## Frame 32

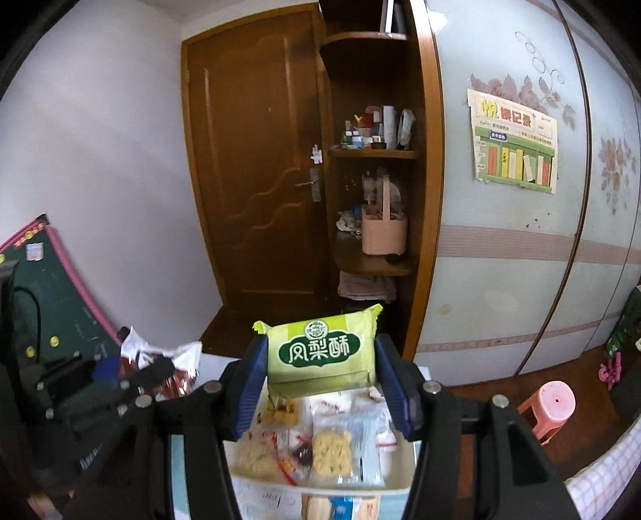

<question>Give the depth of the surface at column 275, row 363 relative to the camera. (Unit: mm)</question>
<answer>About 108mm</answer>
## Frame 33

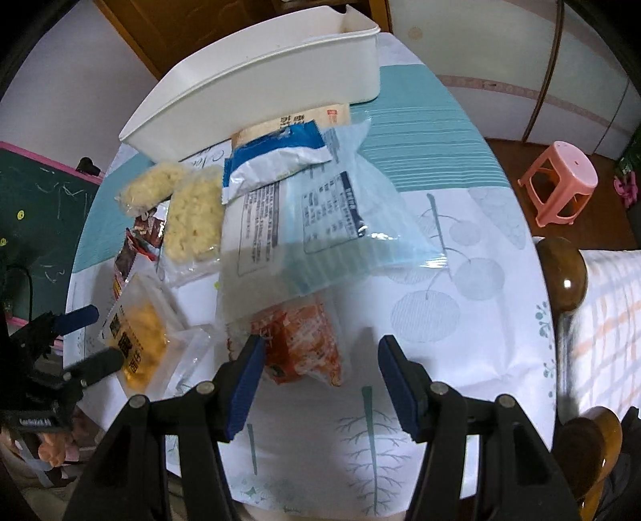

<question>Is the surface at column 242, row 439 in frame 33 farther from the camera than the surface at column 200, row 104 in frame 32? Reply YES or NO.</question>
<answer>NO</answer>
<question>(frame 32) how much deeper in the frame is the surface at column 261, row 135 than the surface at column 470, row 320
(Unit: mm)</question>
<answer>About 316mm</answer>
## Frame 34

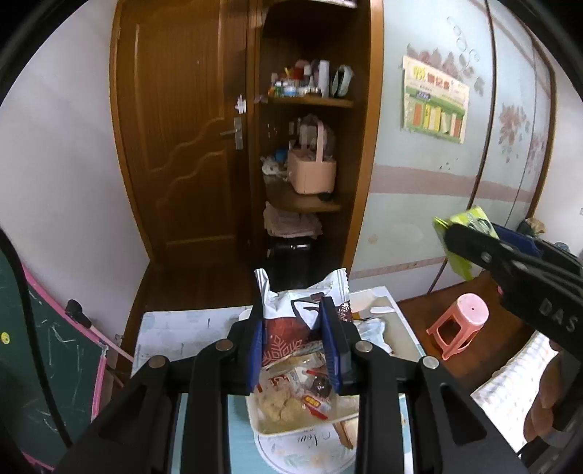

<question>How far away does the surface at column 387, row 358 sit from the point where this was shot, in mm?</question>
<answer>About 66mm</answer>
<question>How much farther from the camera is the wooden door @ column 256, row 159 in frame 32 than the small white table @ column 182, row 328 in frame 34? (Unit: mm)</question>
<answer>796mm</answer>
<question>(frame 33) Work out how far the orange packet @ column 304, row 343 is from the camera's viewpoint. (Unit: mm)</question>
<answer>About 124mm</answer>
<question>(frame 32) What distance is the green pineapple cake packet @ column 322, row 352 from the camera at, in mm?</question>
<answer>About 108mm</answer>
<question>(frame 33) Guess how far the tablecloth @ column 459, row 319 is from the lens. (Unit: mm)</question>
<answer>About 132mm</answer>
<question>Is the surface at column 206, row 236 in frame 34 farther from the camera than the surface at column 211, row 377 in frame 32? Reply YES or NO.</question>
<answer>YES</answer>
